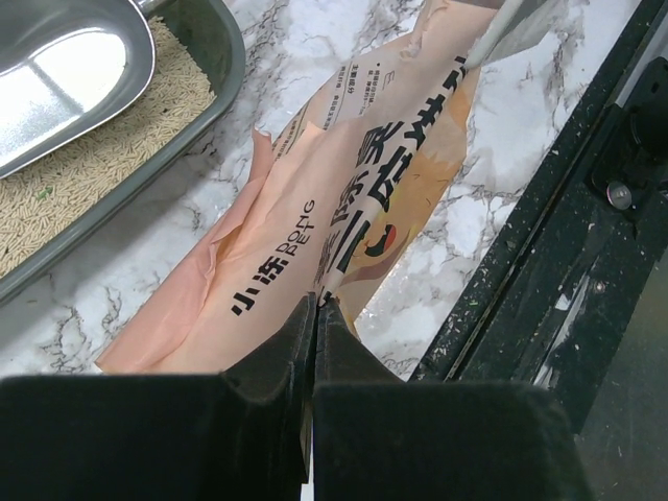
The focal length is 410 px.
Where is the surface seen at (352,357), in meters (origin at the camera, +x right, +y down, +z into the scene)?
(0.003, 0.022, 0.090)

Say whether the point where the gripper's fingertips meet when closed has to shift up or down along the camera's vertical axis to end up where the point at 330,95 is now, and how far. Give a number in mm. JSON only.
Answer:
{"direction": "up", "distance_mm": 117}

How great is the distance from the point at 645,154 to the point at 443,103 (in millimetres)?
379

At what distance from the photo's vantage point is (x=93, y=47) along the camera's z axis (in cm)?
26.6

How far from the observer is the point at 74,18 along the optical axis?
0.254 m

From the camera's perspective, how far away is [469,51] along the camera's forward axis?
16.5 centimetres

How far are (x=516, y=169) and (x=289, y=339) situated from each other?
1.153 ft

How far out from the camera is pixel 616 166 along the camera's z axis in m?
0.412

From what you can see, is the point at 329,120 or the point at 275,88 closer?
the point at 329,120

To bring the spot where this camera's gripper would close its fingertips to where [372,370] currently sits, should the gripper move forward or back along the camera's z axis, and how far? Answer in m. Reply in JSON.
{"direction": "back", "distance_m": 0.066}

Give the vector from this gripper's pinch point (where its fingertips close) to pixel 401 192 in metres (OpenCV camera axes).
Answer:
(0.044, -0.055, 0.089)

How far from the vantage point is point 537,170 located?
391mm

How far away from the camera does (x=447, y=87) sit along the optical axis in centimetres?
16.3

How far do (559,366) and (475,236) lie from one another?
13.8cm

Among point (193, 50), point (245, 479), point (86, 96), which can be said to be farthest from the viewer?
point (193, 50)

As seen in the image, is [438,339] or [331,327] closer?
[331,327]

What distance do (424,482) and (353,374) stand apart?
0.052m

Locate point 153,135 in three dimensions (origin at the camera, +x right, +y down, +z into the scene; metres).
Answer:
(-0.131, -0.086, 0.291)

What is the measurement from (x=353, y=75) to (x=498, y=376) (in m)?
0.267

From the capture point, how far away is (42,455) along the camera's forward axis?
0.100 ft

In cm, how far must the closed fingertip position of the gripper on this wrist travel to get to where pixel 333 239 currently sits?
2.6

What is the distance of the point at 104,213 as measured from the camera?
0.226 metres

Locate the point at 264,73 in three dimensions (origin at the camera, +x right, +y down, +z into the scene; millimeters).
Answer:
(-59, -148, 331)

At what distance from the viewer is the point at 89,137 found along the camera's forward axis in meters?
0.277

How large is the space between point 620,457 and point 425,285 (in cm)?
24.0

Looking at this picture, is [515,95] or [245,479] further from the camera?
[515,95]

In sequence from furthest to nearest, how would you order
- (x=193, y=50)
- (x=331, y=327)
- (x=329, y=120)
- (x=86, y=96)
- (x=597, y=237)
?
(x=597, y=237)
(x=193, y=50)
(x=86, y=96)
(x=329, y=120)
(x=331, y=327)
